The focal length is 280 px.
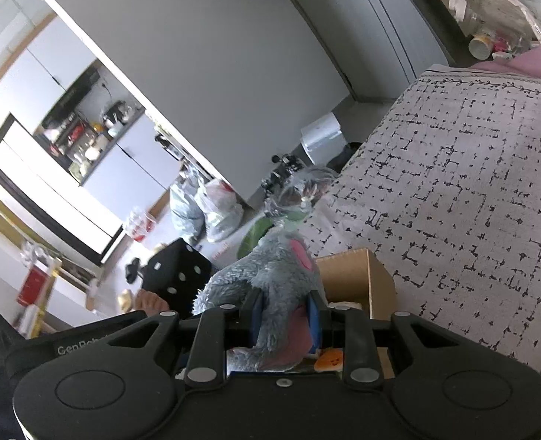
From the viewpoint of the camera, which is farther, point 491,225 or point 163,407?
point 491,225

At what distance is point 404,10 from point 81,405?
1273 mm

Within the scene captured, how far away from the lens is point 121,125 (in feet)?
6.559

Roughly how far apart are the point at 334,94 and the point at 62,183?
8.428 feet

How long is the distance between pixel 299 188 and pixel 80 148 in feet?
7.113

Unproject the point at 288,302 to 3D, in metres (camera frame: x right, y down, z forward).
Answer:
(0.009, 0.039, 0.128)

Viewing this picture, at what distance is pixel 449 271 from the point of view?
0.257 metres

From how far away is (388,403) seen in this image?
4.4 cm

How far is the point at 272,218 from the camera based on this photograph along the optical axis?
1.179 meters

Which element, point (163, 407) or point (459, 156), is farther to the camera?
point (459, 156)

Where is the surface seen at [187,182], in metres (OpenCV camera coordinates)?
(-0.449, -0.204, 1.449)

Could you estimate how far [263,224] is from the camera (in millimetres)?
1291

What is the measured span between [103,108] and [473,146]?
2722mm

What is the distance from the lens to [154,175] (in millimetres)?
2244

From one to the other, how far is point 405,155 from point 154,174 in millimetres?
2230

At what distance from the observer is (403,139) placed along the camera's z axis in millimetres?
412

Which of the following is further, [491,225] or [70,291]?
[70,291]

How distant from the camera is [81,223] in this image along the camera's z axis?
241.8cm

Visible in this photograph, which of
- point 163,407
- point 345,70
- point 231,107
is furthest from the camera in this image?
point 345,70

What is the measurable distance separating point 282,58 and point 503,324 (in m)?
1.404

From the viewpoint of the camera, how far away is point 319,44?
1.285 metres

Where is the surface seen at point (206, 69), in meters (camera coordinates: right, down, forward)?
(-0.294, -0.671, 1.088)

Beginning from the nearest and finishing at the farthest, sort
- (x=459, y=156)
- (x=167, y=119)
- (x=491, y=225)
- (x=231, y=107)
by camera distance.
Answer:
1. (x=491, y=225)
2. (x=459, y=156)
3. (x=167, y=119)
4. (x=231, y=107)
